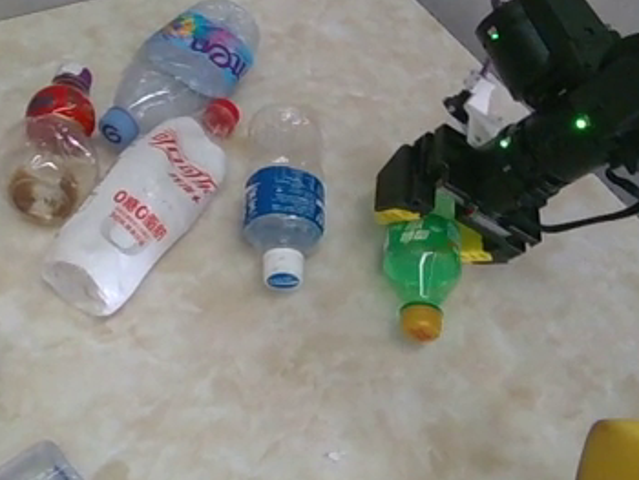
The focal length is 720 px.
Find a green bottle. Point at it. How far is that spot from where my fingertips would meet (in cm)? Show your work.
Where the fingertips would meet: at (222, 452), depth ≈ 9.4 cm
Green bottle: at (422, 263), depth ≈ 55.6 cm
Forward = object depth - fingertip depth = 55.6 - 9.4 = 46.2 cm
Right of the fingertips ≈ 15.9 cm
Down from the fingertips ≈ 2.3 cm
Total distance = √(forward² + right² + down²) = √(46.2² + 15.9² + 2.3²) = 48.9 cm
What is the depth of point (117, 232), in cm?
51.7
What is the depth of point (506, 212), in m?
0.528
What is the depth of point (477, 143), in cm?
54.6
